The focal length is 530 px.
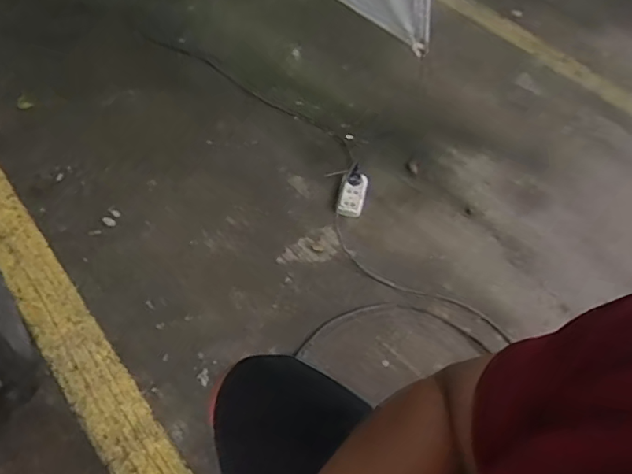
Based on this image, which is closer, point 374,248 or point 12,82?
point 374,248

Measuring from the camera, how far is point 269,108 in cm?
140.9

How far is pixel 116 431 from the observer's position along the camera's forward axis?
0.899 metres

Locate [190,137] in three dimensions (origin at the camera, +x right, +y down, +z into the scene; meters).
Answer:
(-0.313, -0.248, 1.322)

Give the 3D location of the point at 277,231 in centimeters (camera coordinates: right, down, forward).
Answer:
(-8.7, -1.3, 119.5)

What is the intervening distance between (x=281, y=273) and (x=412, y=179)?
43.2cm

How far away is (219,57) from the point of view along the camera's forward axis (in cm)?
160.3

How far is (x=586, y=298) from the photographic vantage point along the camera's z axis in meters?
1.161

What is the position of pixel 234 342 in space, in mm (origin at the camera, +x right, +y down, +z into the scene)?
(-155, 202, 1016)

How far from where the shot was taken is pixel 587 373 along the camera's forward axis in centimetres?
25.8

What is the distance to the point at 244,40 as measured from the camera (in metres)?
1.568

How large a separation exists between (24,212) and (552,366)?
1156mm

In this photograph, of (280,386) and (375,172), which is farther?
(375,172)

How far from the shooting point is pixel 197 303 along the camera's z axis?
3.479ft

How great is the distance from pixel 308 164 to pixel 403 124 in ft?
0.955

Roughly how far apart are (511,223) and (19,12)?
5.039 feet

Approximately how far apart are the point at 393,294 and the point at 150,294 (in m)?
0.493

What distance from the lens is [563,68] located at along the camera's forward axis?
1.757m

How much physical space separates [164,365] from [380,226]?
22.01 inches

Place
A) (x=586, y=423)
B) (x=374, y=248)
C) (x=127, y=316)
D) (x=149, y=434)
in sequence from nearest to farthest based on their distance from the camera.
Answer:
(x=586, y=423), (x=149, y=434), (x=127, y=316), (x=374, y=248)

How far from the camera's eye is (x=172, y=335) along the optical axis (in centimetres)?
101.4

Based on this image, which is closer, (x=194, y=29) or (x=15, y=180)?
(x=15, y=180)

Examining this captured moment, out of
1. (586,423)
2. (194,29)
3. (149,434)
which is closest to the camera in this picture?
(586,423)
